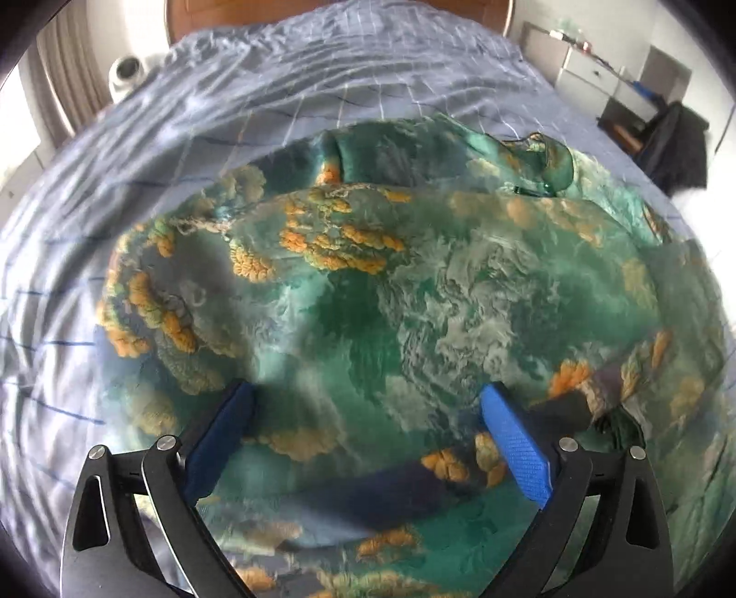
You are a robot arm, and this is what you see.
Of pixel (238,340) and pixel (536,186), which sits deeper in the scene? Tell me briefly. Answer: Of pixel (238,340) and pixel (536,186), the one farther from the camera is pixel (536,186).
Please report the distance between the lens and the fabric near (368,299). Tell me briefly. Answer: Measured from the camera, the fabric near (368,299) is 128 mm away.
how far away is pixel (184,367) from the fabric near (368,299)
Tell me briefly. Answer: A string stretched from the fabric near (368,299) to pixel (184,367) would measure 89 mm.
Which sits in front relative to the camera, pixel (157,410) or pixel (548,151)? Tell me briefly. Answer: Between pixel (157,410) and pixel (548,151), the lens is nearest to pixel (157,410).
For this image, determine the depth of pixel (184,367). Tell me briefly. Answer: Seen from the camera, pixel (184,367) lies at a depth of 104 mm.
